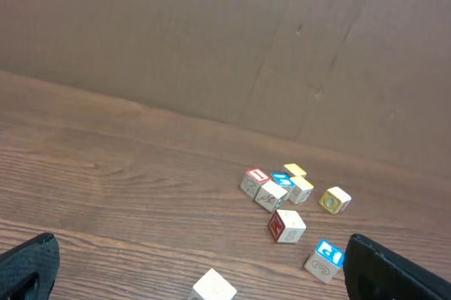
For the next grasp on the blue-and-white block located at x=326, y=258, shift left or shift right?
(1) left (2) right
(2)
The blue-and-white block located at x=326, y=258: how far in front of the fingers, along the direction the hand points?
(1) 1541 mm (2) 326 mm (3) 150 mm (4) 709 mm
(3)
